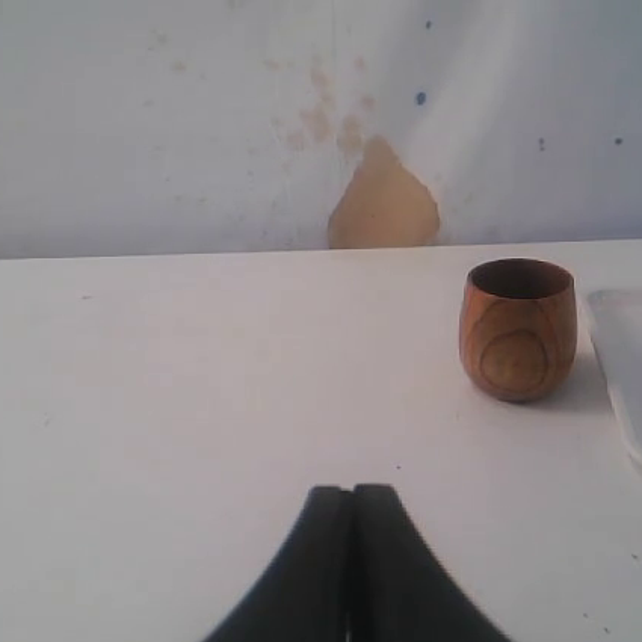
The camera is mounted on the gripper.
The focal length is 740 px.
[request] What gripper opening do I need for the wooden cup, in centimeters? Round it.
[reply] 6
